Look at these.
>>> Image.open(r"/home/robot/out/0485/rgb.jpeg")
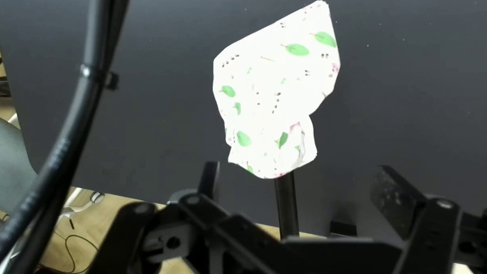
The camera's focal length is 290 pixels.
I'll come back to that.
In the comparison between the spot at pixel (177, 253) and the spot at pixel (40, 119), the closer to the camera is the spot at pixel (177, 253).
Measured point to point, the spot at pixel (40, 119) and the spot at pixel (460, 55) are 0.798m apart.
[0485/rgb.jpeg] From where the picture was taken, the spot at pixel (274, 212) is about 0.559m away.
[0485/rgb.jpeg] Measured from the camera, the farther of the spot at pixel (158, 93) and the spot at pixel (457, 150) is the spot at pixel (158, 93).
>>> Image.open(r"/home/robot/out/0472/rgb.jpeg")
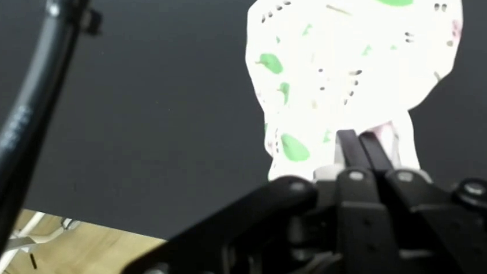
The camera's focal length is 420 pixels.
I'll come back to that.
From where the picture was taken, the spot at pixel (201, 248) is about 0.097m away.
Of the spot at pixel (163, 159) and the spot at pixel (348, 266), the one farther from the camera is the spot at pixel (163, 159).
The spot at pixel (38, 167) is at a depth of 0.666m.
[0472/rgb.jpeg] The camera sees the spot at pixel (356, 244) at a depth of 0.090m.
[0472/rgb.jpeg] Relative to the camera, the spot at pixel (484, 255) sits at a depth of 0.085m.
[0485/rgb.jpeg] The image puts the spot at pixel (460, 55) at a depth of 0.393m.
